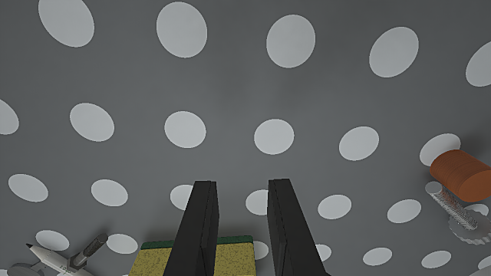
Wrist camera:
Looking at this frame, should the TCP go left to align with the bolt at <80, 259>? yes
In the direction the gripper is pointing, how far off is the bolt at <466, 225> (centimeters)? 3.4 centimeters along the approach axis.
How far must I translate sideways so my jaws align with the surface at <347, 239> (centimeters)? Just about 9.0 centimeters right.
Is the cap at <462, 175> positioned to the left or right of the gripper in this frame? From what I can see, right.
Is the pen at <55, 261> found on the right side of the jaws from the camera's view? no
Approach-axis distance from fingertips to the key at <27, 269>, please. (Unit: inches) Approx. 2.0 inches.
